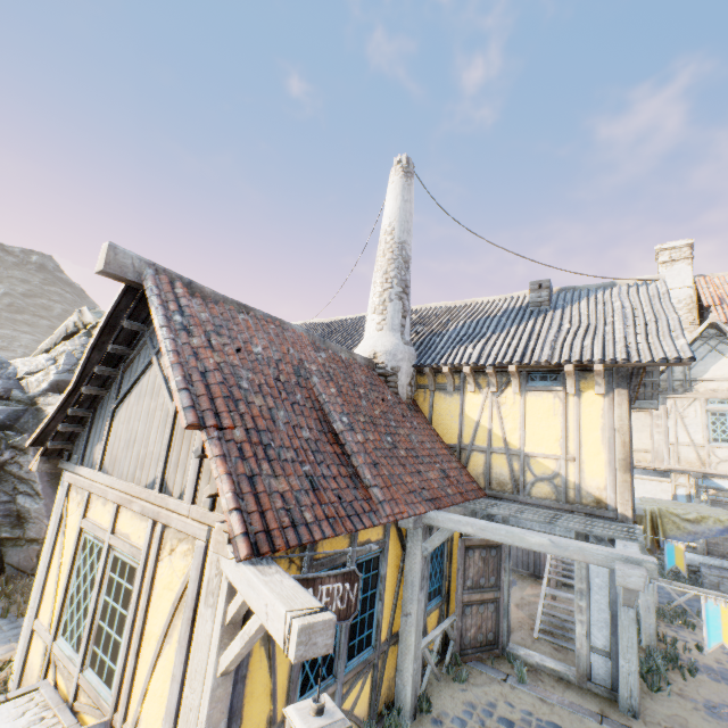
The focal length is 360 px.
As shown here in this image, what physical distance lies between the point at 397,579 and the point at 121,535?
389 centimetres

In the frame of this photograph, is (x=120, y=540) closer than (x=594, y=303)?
Yes

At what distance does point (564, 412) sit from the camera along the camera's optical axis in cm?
761

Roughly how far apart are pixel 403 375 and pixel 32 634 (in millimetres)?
7603

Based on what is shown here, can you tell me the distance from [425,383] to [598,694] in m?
6.63

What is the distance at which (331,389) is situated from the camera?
6.08m

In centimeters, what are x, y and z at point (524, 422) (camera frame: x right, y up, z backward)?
(354, -129, -800)

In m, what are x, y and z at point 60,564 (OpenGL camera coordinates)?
(-4.09, -2.71, -4.91)

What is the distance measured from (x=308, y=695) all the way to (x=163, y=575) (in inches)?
83.1

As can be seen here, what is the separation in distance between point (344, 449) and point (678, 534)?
829 cm

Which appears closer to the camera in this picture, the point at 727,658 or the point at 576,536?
the point at 576,536

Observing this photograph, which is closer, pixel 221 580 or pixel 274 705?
pixel 221 580

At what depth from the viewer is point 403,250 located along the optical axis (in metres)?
9.94

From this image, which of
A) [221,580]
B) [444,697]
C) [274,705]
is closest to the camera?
[221,580]

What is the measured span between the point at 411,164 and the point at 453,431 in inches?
308

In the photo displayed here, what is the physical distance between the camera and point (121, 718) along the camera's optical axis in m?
3.47

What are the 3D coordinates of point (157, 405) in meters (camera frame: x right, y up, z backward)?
(-2.55, -0.51, -4.50)

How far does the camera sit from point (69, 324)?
11.5m

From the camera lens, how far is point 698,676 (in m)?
7.30

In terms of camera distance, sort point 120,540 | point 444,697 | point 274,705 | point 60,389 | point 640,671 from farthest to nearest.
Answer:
point 60,389 → point 640,671 → point 444,697 → point 120,540 → point 274,705

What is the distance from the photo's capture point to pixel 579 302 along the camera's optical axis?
978cm

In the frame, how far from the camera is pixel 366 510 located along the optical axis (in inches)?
178

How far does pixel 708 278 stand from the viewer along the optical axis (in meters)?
16.8
